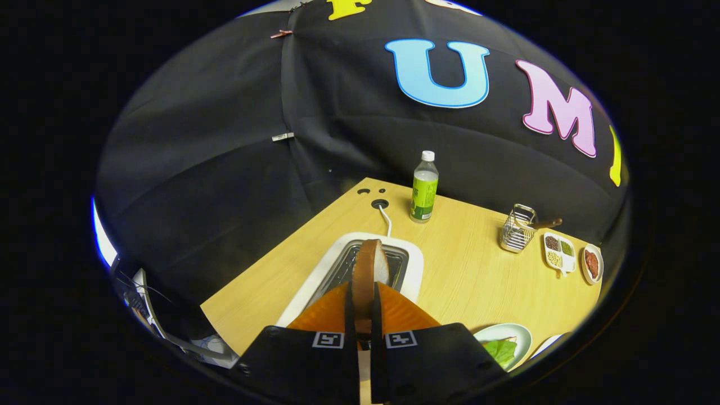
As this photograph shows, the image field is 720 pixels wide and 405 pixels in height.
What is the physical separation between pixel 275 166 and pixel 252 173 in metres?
0.11

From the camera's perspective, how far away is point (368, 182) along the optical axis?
73.9 cm

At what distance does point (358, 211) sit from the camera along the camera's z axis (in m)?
0.56

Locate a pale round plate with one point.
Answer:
[521, 331]

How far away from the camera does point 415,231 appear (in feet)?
1.52

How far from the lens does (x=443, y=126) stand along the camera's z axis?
0.48 meters

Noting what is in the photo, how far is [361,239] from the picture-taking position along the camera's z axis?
0.774 feet

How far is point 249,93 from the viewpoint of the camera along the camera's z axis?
0.46 m

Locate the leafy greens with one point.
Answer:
(500, 350)

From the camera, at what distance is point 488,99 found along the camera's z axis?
13.55 inches

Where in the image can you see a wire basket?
(517, 228)

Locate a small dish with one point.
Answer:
(591, 263)

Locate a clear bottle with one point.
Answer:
[424, 188]

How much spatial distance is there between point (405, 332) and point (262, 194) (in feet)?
2.56

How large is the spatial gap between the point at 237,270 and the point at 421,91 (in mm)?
1079

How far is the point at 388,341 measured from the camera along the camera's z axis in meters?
0.06

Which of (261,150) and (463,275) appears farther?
(261,150)

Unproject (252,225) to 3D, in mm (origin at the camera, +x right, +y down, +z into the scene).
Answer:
(-482, 78, 683)

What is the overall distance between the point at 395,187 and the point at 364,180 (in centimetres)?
14.4

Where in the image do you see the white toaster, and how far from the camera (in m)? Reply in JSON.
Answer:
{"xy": [414, 266], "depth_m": 0.188}

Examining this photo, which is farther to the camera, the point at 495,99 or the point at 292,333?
the point at 495,99

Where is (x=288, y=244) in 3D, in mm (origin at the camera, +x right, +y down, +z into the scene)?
(-203, 105, 455)

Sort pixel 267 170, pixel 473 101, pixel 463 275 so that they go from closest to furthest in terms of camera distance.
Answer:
pixel 463 275, pixel 473 101, pixel 267 170
